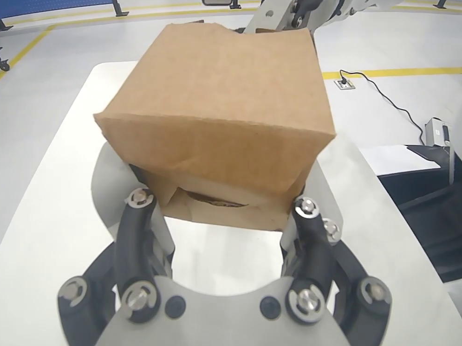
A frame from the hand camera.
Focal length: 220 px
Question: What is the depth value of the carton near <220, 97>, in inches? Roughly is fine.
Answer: ~3 inches

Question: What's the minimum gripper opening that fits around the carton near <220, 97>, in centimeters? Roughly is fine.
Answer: ~8 centimeters

